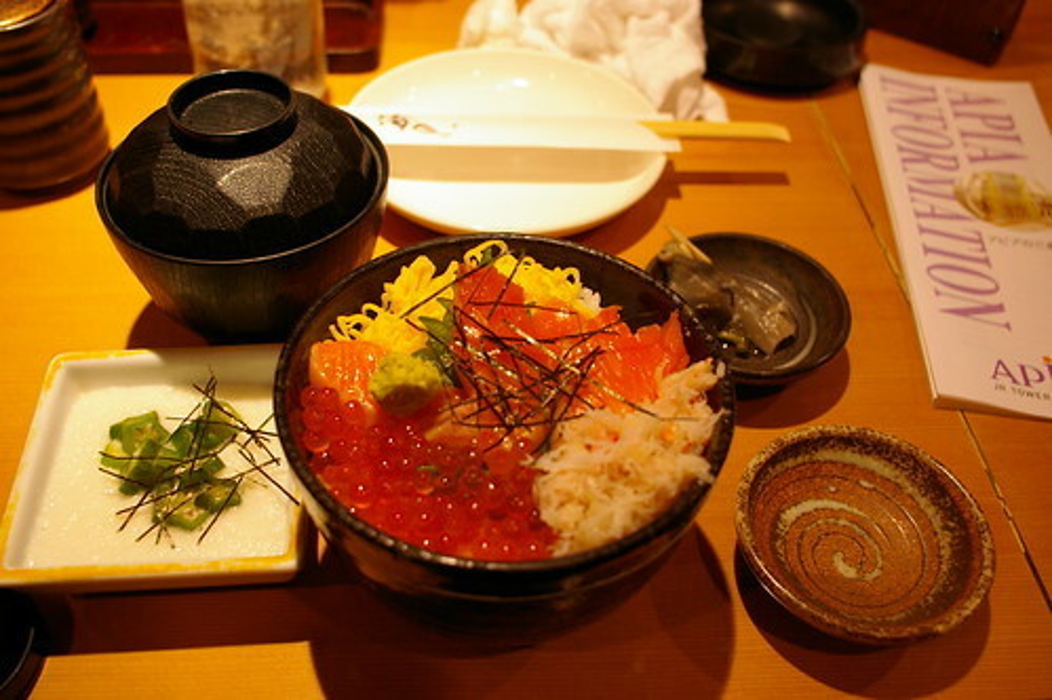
Q1. Distance of the small white ceramic dish near (521,176) relative to the seafood rice bowl near (502,429)? Tell me briefly.
A1. ~9.3 inches

Q2. Which measures more along its longest side: the black plastic lid near (237,171) or the small white ceramic dish near (521,176)? Tell me briefly.
A2. Going with the small white ceramic dish.

Q3. Ignore everything else; how wide is the green garnish near (184,464)? Tell me briefly.
A3. That'd be about 2.3 inches.

Q4. Is the seafood rice bowl near (502,429)'s width bigger than 3 inches?
A4. Yes

Q5. Find the distance between the green garnish near (184,464) and the camera. Tell me briefly.
A5. Around 16.2 inches.

